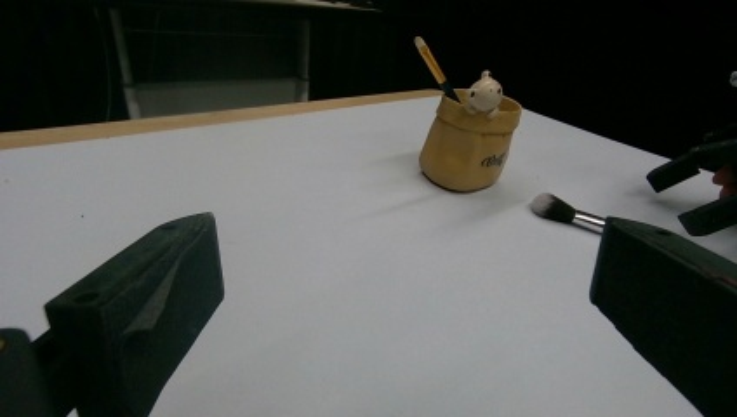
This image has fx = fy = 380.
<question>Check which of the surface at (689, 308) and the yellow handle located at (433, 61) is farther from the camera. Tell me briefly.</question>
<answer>The yellow handle located at (433, 61) sits farther back.</answer>
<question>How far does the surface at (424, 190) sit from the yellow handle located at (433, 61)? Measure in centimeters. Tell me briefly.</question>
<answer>That's roughly 11.2 centimetres.</answer>
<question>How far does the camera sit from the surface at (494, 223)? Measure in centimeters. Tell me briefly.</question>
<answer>31.5 centimetres or so.</answer>
